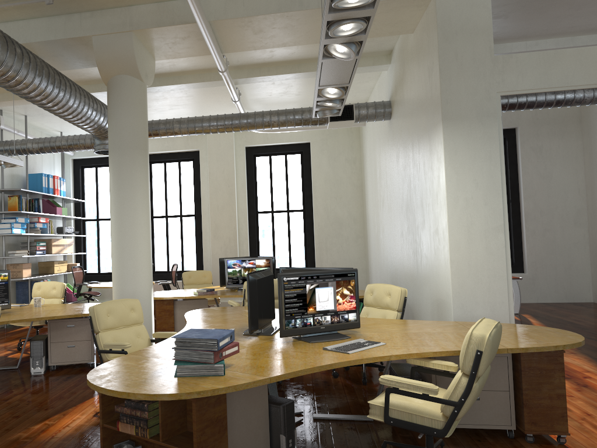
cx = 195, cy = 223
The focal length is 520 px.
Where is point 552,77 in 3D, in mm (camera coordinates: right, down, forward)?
(3667, -1503, 5299)

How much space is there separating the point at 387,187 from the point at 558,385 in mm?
5488

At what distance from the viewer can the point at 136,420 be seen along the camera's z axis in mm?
3182

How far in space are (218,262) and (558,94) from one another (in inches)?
295

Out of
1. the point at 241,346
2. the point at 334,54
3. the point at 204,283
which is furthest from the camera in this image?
the point at 204,283

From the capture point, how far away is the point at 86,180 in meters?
19.2

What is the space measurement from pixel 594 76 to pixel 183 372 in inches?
204

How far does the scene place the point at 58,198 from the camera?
483 inches

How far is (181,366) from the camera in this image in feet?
10.4

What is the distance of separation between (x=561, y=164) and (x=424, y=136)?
745 centimetres

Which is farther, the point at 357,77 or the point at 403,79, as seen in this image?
the point at 357,77

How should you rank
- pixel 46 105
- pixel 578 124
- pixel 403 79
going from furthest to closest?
pixel 578 124
pixel 403 79
pixel 46 105

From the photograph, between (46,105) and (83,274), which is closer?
(46,105)

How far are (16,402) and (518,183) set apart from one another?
11.6 meters

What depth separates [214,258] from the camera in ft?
41.6

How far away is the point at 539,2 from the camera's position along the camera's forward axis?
21.3 ft

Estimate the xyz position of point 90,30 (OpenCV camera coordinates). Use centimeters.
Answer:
(-128, -237, 631)

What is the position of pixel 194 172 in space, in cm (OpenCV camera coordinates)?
(-2, -132, 1340)

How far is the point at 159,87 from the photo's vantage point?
8.96 m

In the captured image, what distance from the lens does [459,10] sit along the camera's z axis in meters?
5.50

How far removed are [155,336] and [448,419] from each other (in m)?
2.88

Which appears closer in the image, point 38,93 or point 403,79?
point 38,93

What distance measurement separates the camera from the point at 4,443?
13.6ft
